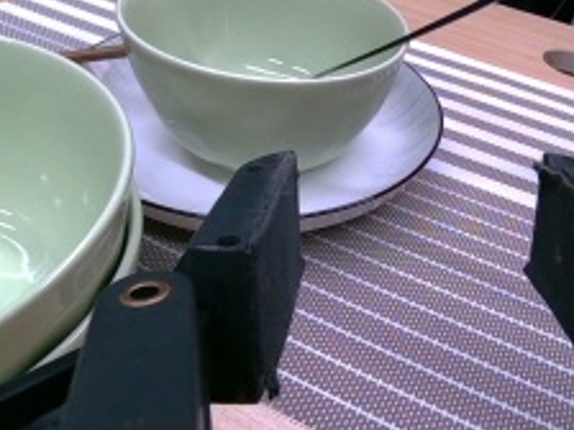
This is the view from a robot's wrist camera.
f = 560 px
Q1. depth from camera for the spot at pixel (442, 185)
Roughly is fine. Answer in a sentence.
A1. Relative to the camera, the spot at pixel (442, 185) sits at a depth of 0.27 m.

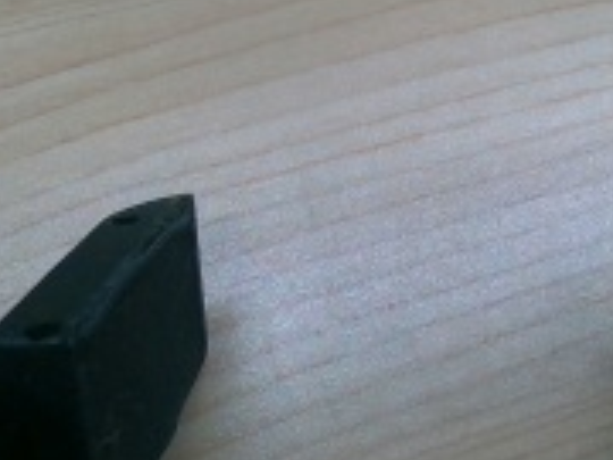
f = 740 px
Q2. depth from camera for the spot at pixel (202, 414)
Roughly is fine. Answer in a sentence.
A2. Relative to the camera, the spot at pixel (202, 414) sits at a depth of 0.10 m.

